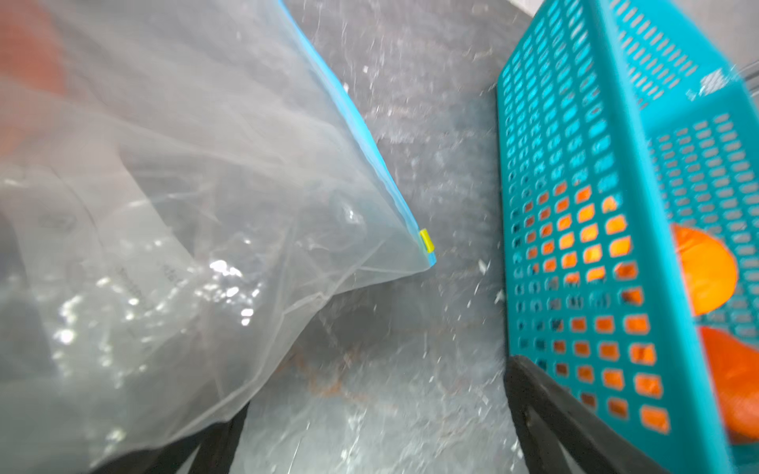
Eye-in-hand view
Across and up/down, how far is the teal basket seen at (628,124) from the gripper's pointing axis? Move the gripper 0.117 m right and 0.072 m up.
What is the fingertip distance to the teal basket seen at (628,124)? My estimate: 0.153 m.
